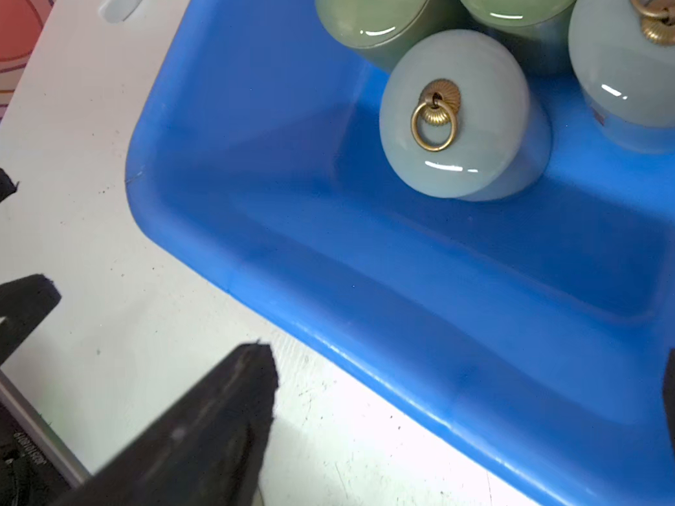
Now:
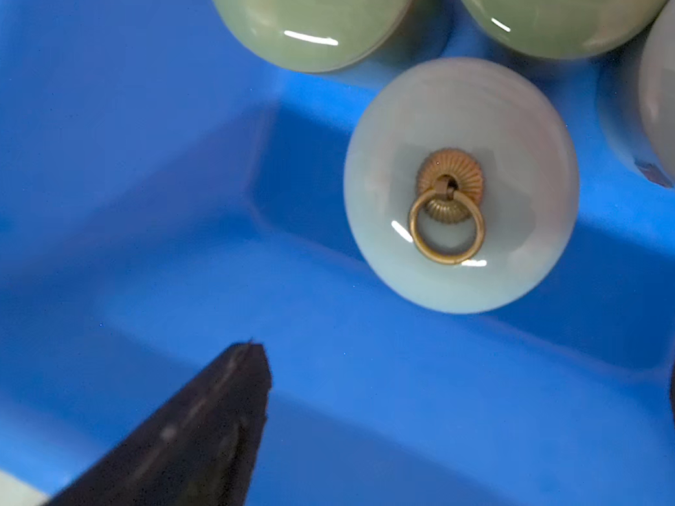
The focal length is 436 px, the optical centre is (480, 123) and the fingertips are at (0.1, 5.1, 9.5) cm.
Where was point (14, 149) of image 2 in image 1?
[207, 91]
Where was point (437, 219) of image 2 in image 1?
[429, 123]
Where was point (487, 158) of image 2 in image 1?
[462, 83]
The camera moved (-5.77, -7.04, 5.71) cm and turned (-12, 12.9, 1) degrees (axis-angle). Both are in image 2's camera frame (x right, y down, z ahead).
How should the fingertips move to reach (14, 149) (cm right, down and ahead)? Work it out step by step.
In image 1: (207, 91)
Lens distortion: small
With the camera's turn undone = (207, 91) rotated by (12, -12.9, -1) degrees = (26, -14)
Disparity in y = -14 − 149 = -163 px
Pixels from centre = -14 − 123 = -137 px
Depth = (focal length × move down − pixels from centre × move ahead) / disparity = (436 × (-7.04) − (-137) × 5.71) / (-163) = (-3069.44 − (-782.27)) / (-163) = -2287.17 / (-163) = 14.0 cm
Right of the camera = (x − centre x) × depth / focal length = (14 − 480) × 14.0 / 436 = -15.0 cm
Down from the camera = (y − centre y) × depth / focal length = (149 − 123) × 14.0 / 436 = 0.8 cm
Offset = (right, down, depth) − fingertips = (-15.0, 0.8, 14.0) − (0.1, 5.1, 9.5) = (-15.1, -4.3, 4.5) cm
Is that point where the fingertips would close? no
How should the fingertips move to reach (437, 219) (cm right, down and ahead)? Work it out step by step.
In image 1: (429, 123)
Lens distortion: small
With the camera's turn undone = (429, 123) rotated by (12, -12.9, -1) degrees = (321, 29)
Disparity in y = 29 − 219 = -190 px
Pixels from centre = 29 − 123 = -94 px
Depth = (focal length × move down − pixels from centre × move ahead) / disparity = (436 × (-7.04) − (-94) × 5.71) / (-190) = (-3069.44 − (-536.74)) / (-190) = -2532.7 / (-190) = 13.3 cm
Right of the camera ≈ -1.3 cm
Down from the camera ≈ 2.7 cm
Offset = (right, down, depth) − fingertips = (-1.3, 2.7, 13.3) − (0.1, 5.1, 9.5) = (-1.4, -2.4, 3.8) cm
Is that point where the fingertips would close? no
